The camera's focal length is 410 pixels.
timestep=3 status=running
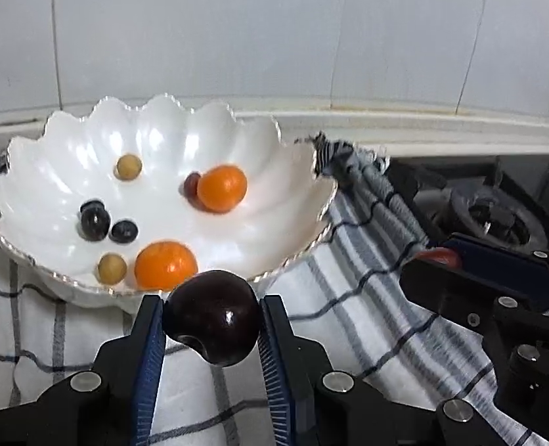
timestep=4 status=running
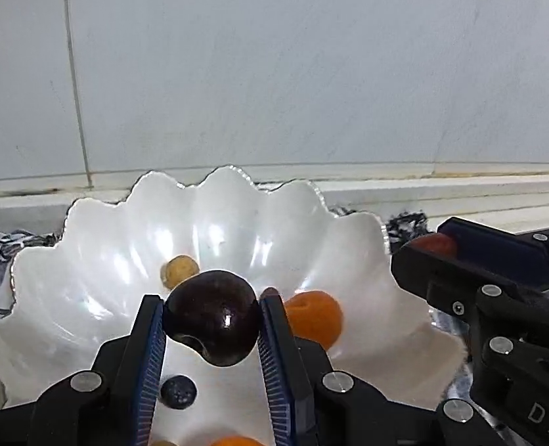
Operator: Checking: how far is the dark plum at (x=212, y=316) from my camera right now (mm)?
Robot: About 107 mm.
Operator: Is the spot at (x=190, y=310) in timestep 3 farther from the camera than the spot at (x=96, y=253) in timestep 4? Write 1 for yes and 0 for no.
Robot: 0
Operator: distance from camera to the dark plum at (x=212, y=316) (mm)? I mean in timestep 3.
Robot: About 107 mm.
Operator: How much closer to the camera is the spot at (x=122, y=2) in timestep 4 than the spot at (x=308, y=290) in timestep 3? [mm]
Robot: 96 mm.
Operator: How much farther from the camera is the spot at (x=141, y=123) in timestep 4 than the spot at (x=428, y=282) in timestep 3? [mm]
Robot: 152 mm.
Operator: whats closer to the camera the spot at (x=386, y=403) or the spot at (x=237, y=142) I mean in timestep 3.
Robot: The spot at (x=386, y=403).
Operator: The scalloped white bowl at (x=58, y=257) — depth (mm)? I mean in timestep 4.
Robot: About 244 mm.
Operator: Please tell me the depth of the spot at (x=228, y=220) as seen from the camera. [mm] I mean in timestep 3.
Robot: About 367 mm.
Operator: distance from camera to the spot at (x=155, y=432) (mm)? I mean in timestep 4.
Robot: About 218 mm.
